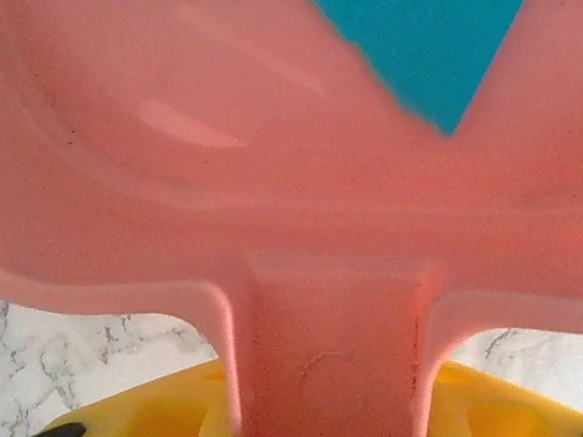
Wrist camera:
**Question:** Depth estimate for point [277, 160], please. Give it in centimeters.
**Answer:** 9.0 centimeters

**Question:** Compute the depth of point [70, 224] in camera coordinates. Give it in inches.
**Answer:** 3.0 inches

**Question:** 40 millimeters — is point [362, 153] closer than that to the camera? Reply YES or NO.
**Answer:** NO

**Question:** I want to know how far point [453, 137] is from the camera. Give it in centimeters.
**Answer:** 8.5 centimeters

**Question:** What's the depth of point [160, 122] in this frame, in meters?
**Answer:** 0.092 meters

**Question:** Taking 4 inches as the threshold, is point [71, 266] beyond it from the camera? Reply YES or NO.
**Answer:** NO

